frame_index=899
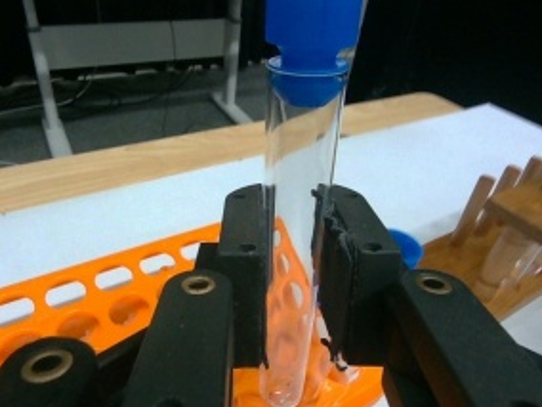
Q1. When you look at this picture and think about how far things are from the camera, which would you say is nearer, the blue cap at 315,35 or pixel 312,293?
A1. The blue cap at 315,35.

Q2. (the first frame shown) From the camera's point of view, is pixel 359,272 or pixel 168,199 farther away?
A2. Pixel 168,199, by depth.

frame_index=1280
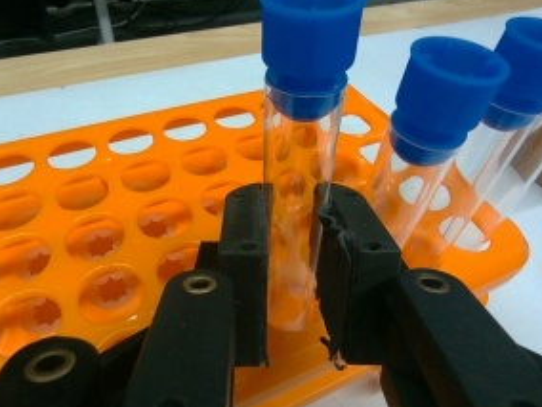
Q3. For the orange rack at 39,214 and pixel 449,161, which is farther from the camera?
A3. The orange rack at 39,214 is the more distant one.

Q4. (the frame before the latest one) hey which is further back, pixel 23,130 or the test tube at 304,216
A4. Looks like pixel 23,130.

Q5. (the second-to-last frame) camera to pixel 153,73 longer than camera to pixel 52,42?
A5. yes

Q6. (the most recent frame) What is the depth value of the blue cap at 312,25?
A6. That's 0.054 m.

